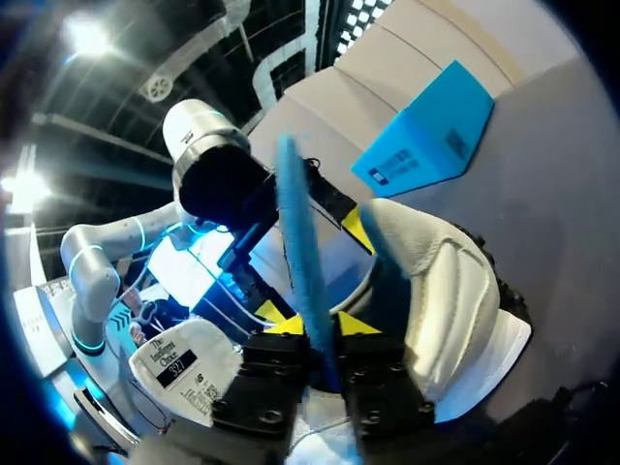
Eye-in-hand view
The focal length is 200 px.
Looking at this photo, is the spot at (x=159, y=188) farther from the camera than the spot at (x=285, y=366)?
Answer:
Yep.
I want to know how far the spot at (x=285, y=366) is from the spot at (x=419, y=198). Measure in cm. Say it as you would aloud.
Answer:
Thirty-nine centimetres.
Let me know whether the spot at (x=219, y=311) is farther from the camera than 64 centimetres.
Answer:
Yep.
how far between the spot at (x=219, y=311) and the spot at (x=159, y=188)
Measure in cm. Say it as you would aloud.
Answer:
Four hundred thirty-eight centimetres.
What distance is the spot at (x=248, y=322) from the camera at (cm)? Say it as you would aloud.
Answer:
One hundred eighty-one centimetres.
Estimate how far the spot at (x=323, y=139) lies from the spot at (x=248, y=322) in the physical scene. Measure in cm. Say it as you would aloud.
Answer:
One hundred eighty-seven centimetres.
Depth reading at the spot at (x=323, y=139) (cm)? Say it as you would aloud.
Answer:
One hundred sixty-seven centimetres.
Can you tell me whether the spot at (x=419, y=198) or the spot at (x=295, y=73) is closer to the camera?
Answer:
The spot at (x=419, y=198).
